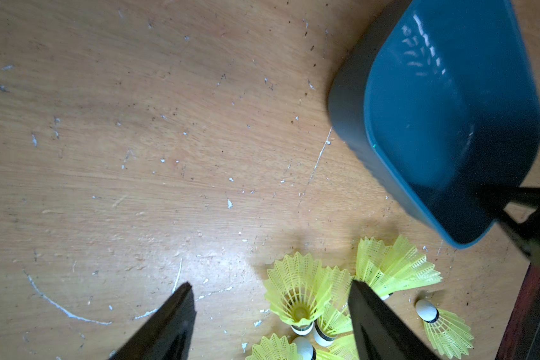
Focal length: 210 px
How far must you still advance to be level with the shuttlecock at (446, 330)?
130 millimeters
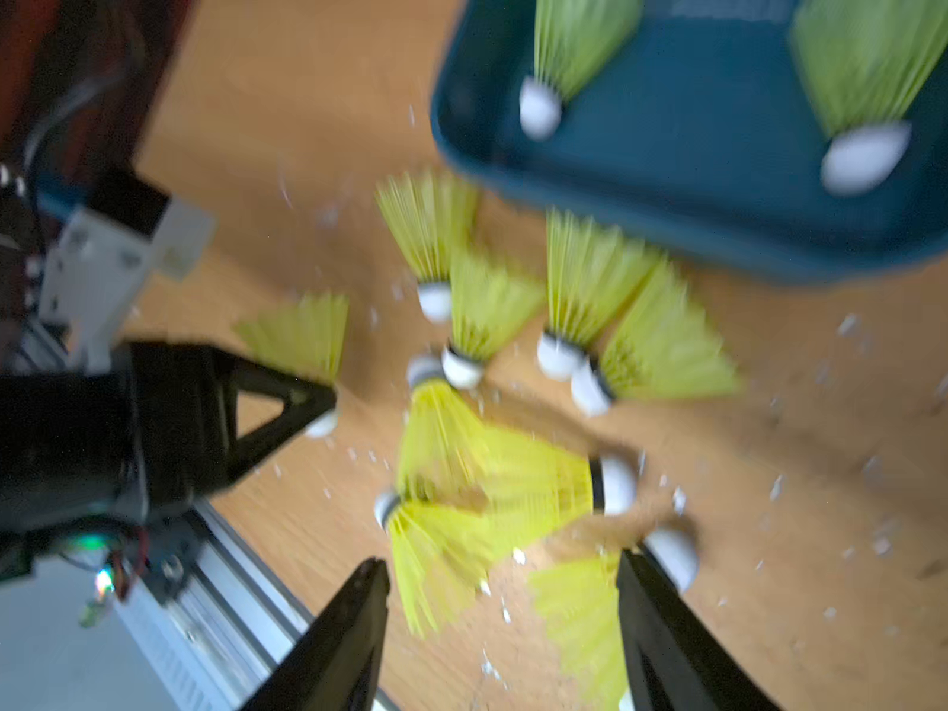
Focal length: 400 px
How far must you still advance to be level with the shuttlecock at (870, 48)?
146 millimeters
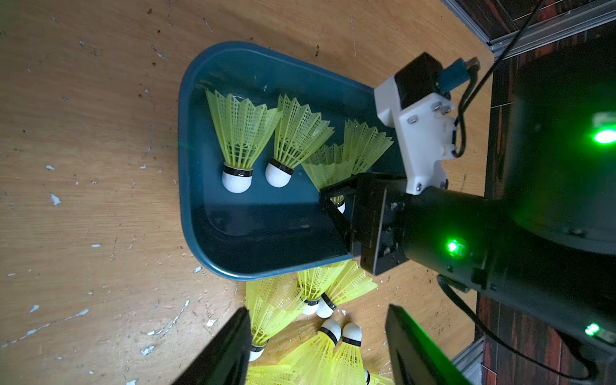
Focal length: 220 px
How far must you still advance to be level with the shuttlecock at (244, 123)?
118 millimeters
